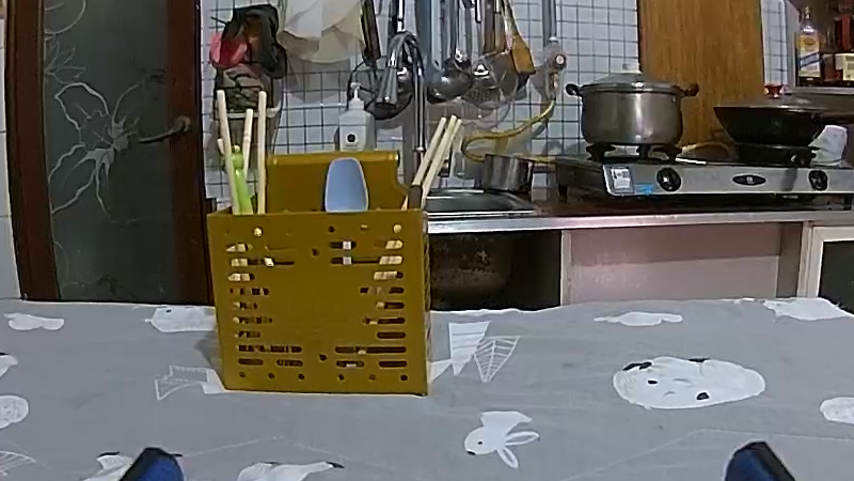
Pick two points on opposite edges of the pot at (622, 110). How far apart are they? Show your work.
Actual size ≈ 16.6 cm
Opposite edges: (630, 146), (632, 73)
Size in pixels = √((632 − 630)² + (146 − 73)²) = 73 px
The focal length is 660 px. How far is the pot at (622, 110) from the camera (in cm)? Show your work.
Depth = focal length × actual size / size in pixels = 660 × 16.6 / 73 = 150.1 cm
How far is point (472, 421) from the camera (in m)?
0.40
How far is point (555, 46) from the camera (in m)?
1.70
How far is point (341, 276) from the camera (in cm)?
44.3
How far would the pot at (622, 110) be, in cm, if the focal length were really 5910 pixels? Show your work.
Depth = focal length × actual size / size in pixels = 5910 × 16.6 / 73 = 1343.9 cm
